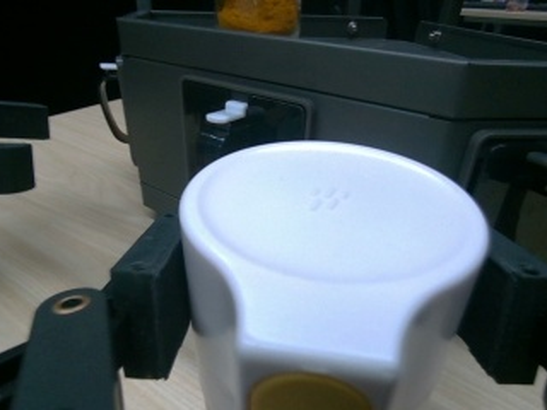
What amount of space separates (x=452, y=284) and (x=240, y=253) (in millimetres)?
38

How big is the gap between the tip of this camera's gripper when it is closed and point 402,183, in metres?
0.032

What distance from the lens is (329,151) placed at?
0.353ft

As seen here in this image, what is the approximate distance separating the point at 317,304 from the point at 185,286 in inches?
1.46

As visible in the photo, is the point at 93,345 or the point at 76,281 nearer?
the point at 93,345

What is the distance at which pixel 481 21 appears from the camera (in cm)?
143.8

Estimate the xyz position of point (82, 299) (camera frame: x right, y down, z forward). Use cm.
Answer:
(-3.5, 1.8, 6.9)

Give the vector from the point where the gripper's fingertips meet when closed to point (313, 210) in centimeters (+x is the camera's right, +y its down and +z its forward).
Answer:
(-0.2, -0.5, -3.2)

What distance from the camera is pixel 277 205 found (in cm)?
8.2

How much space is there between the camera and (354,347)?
0.054 m

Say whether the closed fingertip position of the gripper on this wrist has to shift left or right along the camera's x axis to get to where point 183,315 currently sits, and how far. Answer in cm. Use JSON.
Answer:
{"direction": "left", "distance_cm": 3.1}

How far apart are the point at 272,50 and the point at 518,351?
199 millimetres

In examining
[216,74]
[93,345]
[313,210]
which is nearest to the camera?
[93,345]

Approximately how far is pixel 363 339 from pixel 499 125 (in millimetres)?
171

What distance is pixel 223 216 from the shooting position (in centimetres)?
7.8

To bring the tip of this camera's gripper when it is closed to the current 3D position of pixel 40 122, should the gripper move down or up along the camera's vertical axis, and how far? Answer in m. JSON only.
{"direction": "up", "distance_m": 0.070}

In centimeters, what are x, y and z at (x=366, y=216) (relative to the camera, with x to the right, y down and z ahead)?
(2.0, 0.2, 8.0)

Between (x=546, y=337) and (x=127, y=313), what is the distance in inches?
3.21

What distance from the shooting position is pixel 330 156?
0.340 feet

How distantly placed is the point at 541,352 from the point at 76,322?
87 millimetres

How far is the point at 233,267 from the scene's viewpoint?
66mm

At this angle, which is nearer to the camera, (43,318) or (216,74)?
(43,318)

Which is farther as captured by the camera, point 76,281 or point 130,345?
point 76,281

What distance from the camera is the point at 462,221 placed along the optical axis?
0.079 metres

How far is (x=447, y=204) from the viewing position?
0.084 meters

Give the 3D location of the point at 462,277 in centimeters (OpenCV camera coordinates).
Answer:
(3.4, 1.3, 6.7)

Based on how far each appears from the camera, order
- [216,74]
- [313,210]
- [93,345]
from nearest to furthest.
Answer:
[93,345], [313,210], [216,74]
